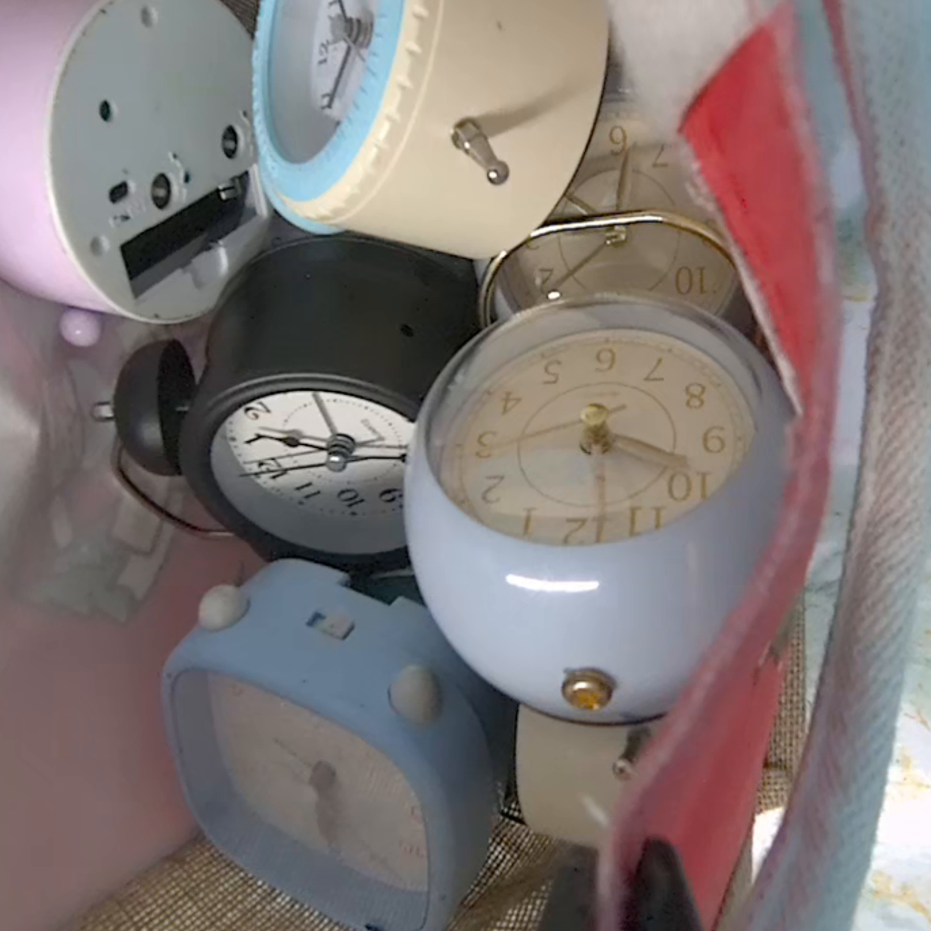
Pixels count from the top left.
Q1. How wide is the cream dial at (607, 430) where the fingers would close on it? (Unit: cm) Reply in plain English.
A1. A grasp on the cream dial at (607, 430) requires a jaw opening of about 6.6 cm.

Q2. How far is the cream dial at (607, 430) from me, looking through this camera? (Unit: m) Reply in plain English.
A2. The depth of the cream dial at (607, 430) is 0.191 m.

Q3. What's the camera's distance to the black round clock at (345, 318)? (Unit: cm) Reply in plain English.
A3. The black round clock at (345, 318) has a depth from the camera of 23.2 cm.

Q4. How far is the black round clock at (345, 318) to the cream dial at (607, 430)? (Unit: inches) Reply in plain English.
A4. The black round clock at (345, 318) and the cream dial at (607, 430) are 3.2 in apart.

